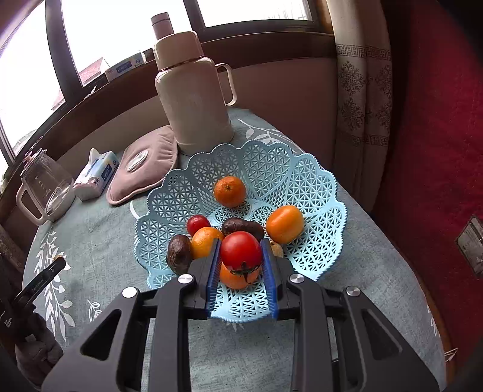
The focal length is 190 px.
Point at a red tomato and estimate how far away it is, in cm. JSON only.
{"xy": [195, 222], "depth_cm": 20.5}
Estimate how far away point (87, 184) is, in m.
0.318
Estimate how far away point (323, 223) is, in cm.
16.8
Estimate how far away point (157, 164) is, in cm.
29.9
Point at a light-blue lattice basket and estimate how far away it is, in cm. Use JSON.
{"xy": [277, 178], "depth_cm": 23.6}
